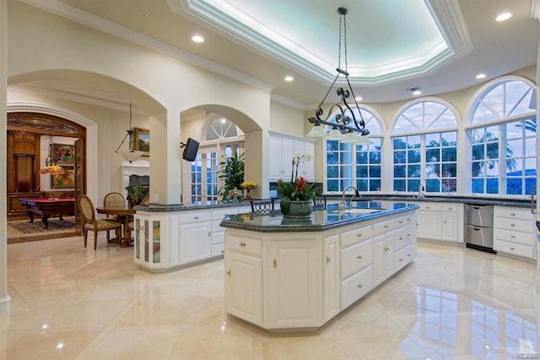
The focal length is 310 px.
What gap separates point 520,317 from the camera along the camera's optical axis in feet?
9.51

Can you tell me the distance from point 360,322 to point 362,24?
12.3ft

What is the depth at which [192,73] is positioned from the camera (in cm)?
471

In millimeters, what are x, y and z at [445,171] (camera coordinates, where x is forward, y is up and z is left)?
(6723, 172, -3773)

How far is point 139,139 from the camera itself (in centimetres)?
773

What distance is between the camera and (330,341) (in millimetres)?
2480

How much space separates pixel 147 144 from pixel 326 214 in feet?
19.3

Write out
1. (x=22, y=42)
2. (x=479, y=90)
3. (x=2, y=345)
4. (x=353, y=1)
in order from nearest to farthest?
(x=2, y=345) < (x=22, y=42) < (x=353, y=1) < (x=479, y=90)

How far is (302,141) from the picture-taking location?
23.8 feet

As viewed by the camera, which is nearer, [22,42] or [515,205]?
[22,42]

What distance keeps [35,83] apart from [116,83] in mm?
3257

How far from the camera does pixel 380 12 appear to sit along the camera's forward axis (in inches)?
157

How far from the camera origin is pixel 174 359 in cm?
223

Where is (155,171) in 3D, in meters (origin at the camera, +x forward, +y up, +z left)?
(4.55, 0.12, 1.66)

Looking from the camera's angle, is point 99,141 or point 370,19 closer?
point 370,19

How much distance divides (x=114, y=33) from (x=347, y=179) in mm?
5668

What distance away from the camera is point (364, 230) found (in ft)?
10.7

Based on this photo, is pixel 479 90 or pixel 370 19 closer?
pixel 370 19

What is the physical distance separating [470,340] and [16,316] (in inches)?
156

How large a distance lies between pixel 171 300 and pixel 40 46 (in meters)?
2.96

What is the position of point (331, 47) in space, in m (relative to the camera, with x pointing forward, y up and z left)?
(5.06, 2.13, -0.99)

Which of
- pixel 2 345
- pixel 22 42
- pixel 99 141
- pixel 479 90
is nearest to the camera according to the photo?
pixel 2 345

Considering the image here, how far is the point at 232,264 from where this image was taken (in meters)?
2.76
